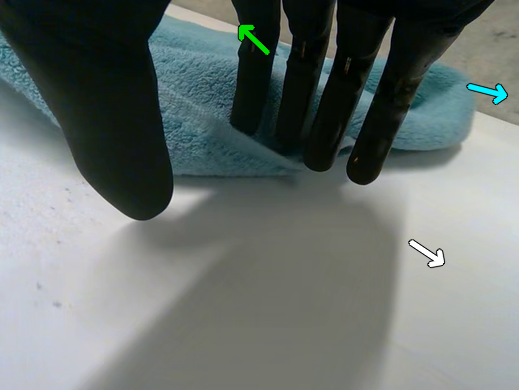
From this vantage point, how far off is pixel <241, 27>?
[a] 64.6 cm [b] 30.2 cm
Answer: [a]
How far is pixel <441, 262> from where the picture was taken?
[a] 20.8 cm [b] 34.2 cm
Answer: [a]
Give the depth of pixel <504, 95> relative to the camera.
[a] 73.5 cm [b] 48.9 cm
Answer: [b]
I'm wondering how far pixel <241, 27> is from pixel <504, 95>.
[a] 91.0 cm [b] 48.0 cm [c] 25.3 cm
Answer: [b]
